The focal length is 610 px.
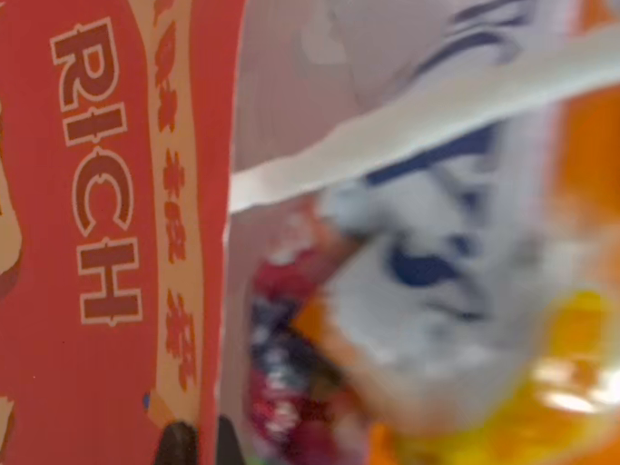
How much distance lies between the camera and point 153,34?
95 millimetres

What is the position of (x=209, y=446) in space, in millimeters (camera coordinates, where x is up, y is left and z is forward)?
(-26, 15, 88)

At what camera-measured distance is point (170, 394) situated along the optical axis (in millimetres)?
100

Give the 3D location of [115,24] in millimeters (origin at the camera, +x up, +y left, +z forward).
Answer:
(34, 34, 100)

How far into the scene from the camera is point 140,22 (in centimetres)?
9.7

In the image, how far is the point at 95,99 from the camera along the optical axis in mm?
105

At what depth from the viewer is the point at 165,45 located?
0.094m

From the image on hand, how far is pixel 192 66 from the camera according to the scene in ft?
0.302

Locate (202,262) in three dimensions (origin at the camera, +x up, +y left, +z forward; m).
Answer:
(-0.004, 0.017, 0.093)

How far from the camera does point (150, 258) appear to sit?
10.2 centimetres

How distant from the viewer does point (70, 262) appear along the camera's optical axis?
4.35 inches

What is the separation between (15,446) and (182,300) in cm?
5.3

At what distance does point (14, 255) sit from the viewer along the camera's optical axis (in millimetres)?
118
